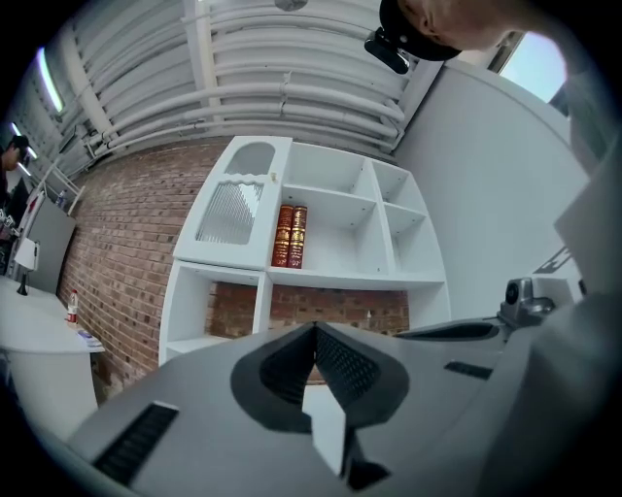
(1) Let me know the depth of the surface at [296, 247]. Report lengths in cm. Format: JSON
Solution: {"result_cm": 50.6}
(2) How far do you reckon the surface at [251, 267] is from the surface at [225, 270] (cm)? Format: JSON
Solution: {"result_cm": 7.8}
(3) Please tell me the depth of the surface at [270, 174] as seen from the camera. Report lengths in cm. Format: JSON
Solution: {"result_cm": 47.2}
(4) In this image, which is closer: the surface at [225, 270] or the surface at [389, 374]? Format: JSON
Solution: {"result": "surface at [389, 374]"}
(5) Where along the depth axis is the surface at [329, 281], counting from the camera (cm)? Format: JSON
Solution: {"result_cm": 48.5}
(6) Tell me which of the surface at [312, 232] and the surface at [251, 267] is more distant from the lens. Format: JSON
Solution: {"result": "surface at [312, 232]"}
